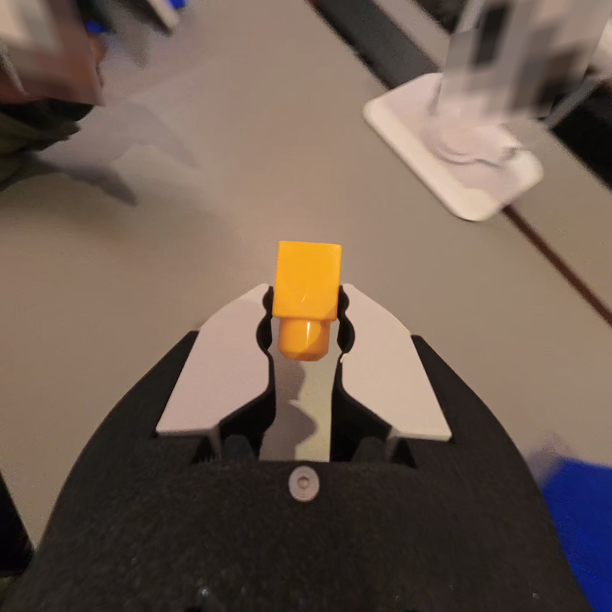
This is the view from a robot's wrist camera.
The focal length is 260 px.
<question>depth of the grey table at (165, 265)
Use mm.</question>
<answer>About 271 mm from the camera.</answer>
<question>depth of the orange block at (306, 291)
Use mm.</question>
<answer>About 123 mm from the camera.</answer>
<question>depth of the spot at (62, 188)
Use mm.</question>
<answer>About 280 mm from the camera.</answer>
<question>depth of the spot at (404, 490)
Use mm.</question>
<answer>About 48 mm from the camera.</answer>
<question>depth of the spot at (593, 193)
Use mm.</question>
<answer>About 367 mm from the camera.</answer>
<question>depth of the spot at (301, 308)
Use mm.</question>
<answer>About 122 mm from the camera.</answer>
